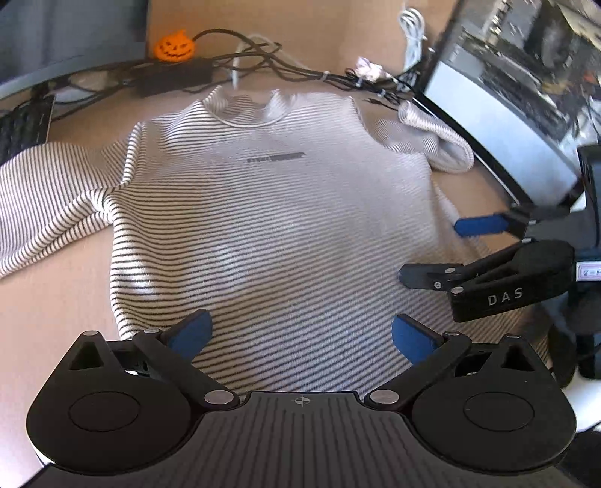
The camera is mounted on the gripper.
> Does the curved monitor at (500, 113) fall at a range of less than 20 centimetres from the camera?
No.
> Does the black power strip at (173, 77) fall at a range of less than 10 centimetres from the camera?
No.
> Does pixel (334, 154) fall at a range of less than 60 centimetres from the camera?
Yes.
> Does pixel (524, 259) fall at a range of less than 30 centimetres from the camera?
Yes.
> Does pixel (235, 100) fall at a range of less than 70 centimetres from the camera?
Yes.
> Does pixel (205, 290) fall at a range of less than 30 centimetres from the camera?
Yes.
